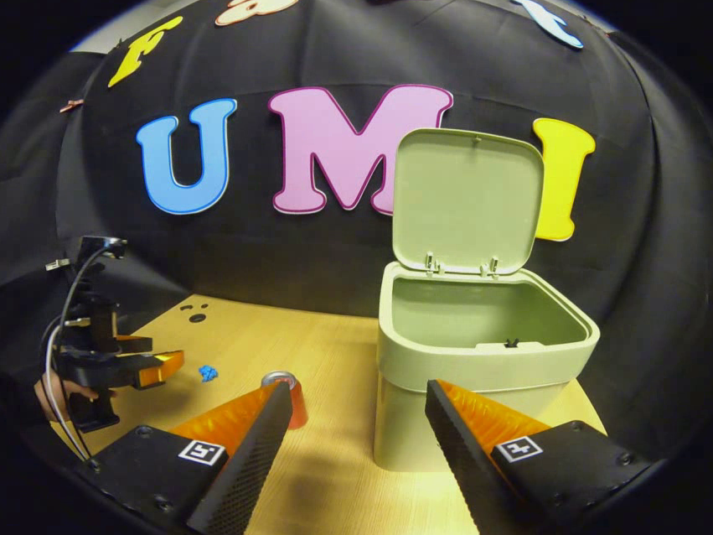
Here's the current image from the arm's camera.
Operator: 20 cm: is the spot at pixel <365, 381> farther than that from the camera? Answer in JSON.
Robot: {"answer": true}
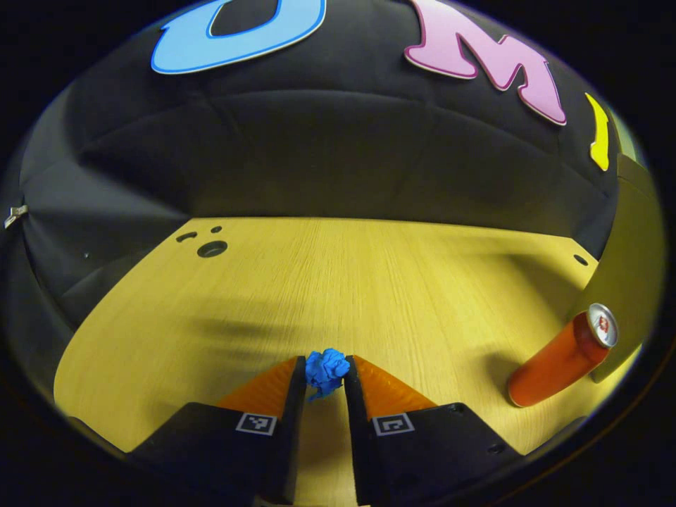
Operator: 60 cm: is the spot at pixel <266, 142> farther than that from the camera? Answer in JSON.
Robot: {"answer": false}
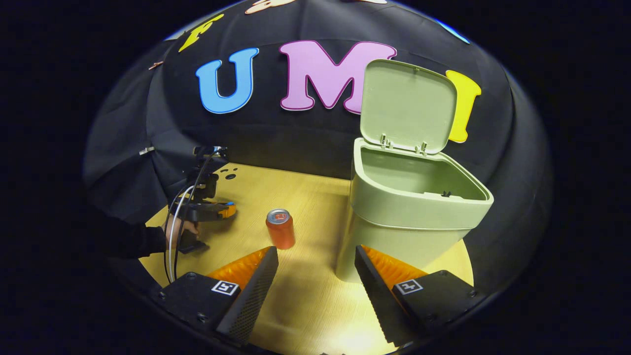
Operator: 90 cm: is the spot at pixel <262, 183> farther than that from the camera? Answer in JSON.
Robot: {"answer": false}
